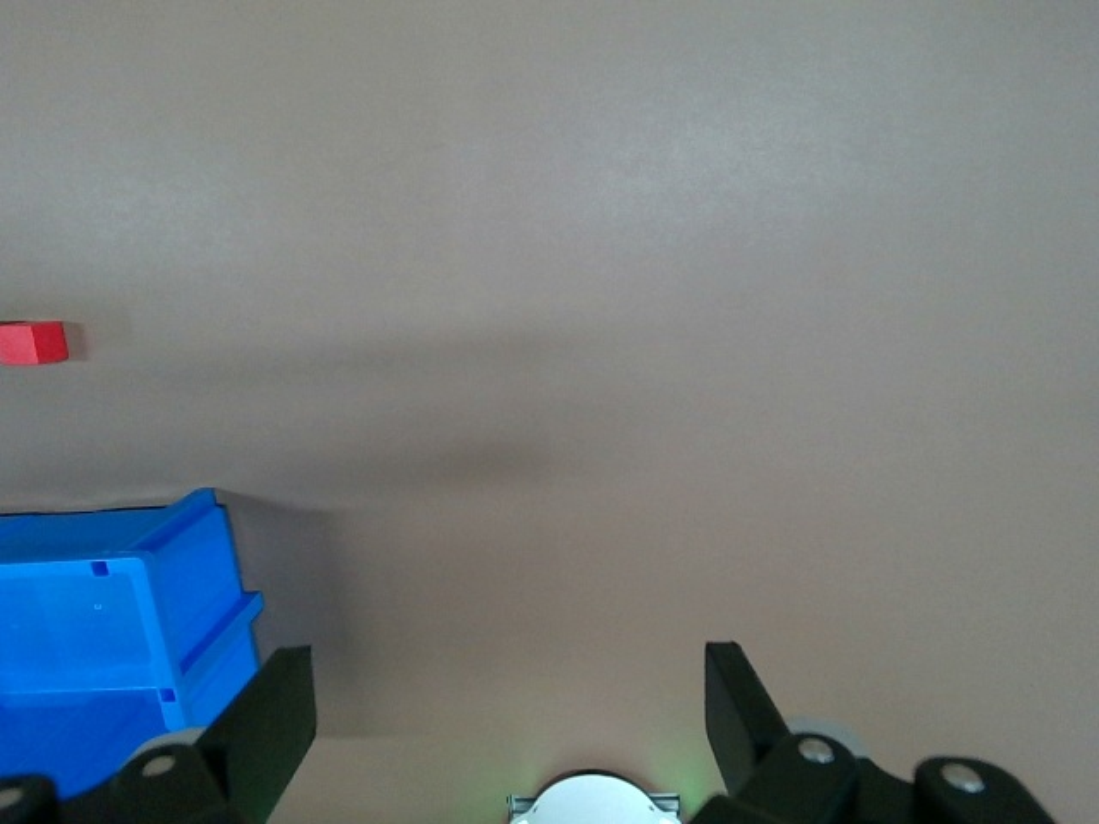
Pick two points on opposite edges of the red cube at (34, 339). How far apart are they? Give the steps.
Real span ≈ 3.8 cm
Opposite edges: (34, 321), (34, 364)
Span in pixels = 364 − 321 = 43 px
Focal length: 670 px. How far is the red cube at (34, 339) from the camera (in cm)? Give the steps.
Distance from the camera = focal length × real span ÷ span in pixels = 670 × 3.8 ÷ 43 = 59.2 cm
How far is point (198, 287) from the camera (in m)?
0.597
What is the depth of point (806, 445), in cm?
59.8
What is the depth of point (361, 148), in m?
0.555
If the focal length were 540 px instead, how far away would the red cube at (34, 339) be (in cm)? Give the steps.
Distance from the camera = focal length × real span ÷ span in pixels = 540 × 3.8 ÷ 43 = 47.7 cm
